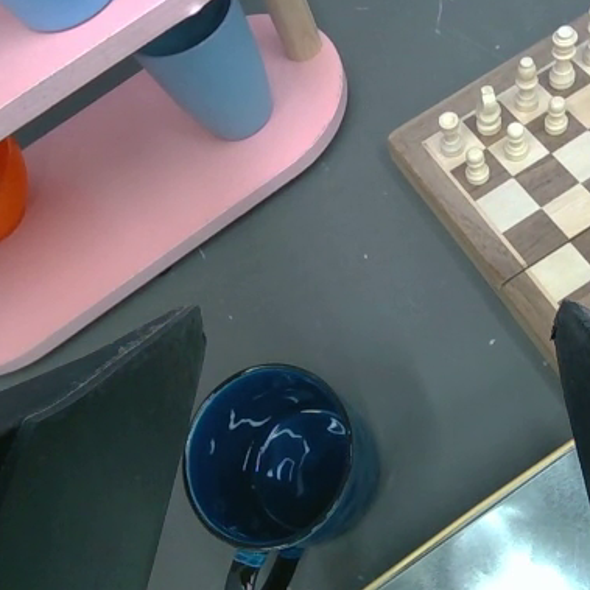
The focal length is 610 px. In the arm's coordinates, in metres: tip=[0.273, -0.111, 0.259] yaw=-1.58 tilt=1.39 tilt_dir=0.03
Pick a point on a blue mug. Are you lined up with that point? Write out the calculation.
Blue mug: at (279, 458)
Spot straight below the gripper: (463, 475)
Gap right in the image: about -0.109 m
Gap up in the image: about 0.010 m
Image right, in the arm's axes = (cos(yaw), sin(yaw)) = (cos(-1.58), sin(-1.58)) = (-0.009, -1.000)
Image up, in the arm's axes = (-sin(yaw), cos(yaw)) = (1.000, -0.009)
Move = gap right * image right + gap up * image up = -0.109 * (-0.009, -1.000) + 0.010 * (1.000, -0.009) = (0.011, 0.109) m
New position = tip + move = (0.273, -0.111) + (0.011, 0.109) = (0.284, -0.002) m
Length of the move = sqrt(0.011^2 + 0.109^2) = 0.110 m
Lined up (within 0.02 m)? 0.110 >= 0.02, so no
